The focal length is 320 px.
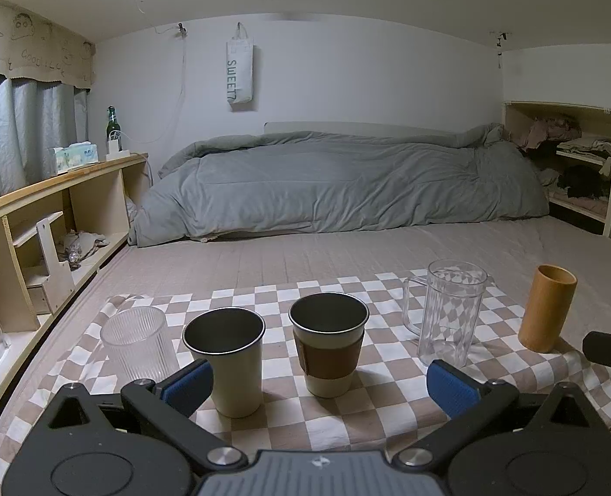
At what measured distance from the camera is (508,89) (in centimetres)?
147.1

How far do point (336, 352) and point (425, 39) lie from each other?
1.72 metres

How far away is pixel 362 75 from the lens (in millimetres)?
1403

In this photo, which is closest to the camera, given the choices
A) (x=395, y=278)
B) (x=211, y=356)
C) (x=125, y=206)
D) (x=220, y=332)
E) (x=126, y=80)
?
(x=211, y=356)

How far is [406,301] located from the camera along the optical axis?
1.639 ft

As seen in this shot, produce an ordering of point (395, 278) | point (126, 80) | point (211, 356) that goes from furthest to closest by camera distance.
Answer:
point (126, 80) > point (395, 278) > point (211, 356)

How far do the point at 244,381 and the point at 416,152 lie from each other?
1361 millimetres

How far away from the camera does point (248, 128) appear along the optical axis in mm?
1412

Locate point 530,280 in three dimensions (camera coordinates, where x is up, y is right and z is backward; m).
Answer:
(-0.075, 0.634, -0.751)

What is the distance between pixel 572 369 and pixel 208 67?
5.302 feet

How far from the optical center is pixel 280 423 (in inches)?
11.98

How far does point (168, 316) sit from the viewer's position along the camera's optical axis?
508 mm

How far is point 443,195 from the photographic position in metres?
1.25

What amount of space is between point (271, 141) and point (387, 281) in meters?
0.98

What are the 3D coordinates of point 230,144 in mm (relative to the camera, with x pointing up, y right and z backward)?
(452, -323, -1328)

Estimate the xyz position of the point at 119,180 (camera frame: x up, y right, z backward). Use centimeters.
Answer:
(26.9, -69.4, -105.1)

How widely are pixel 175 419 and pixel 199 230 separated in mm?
1067

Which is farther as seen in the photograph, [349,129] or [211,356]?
[349,129]

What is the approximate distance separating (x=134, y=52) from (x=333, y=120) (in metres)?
1.04

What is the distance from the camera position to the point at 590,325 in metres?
0.51

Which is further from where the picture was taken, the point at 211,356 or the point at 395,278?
the point at 395,278

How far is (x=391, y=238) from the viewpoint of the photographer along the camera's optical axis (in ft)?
3.63

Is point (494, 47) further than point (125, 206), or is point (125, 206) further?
point (494, 47)
